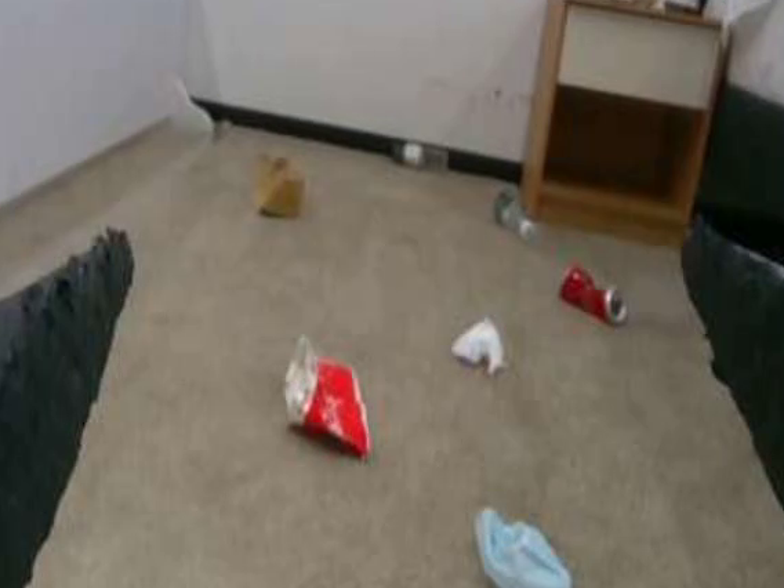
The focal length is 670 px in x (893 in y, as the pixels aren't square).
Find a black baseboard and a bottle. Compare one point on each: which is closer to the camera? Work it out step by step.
Black baseboard: pixel (363, 141), depth ≈ 208.2 cm
Bottle: pixel (511, 217), depth ≈ 164.1 cm
Compare the depths: 164.1 < 208.2
Closer to the camera: bottle
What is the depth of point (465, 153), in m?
2.041
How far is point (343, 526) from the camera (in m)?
0.728
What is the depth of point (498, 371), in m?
1.053
